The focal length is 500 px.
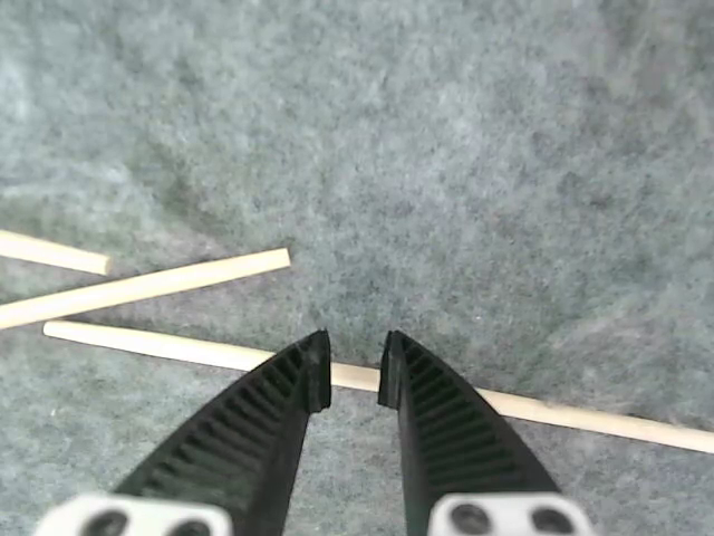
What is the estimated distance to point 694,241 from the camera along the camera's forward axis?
0.435 ft

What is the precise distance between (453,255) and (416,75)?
0.045 m

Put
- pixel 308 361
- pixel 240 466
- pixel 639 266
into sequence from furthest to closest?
pixel 639 266, pixel 308 361, pixel 240 466

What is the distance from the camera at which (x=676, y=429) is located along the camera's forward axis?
0.142 meters

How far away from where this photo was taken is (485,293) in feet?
0.441

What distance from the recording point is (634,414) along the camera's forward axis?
0.474 feet

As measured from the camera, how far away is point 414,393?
4.16 inches

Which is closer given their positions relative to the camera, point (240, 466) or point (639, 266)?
point (240, 466)

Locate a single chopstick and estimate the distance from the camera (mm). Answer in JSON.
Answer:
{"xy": [169, 350], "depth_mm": 129}

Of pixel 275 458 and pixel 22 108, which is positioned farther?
pixel 22 108

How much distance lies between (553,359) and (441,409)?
0.054 m

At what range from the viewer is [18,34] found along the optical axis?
110 millimetres

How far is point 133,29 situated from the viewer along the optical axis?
0.112 meters

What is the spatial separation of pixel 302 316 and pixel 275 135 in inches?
1.83

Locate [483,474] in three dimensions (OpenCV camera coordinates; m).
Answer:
(0.019, 0.034, 0.083)

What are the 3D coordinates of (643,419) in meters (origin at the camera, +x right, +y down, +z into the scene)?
(0.077, 0.042, 0.141)

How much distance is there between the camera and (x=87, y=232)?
12.3cm

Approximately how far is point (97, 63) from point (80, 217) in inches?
1.42
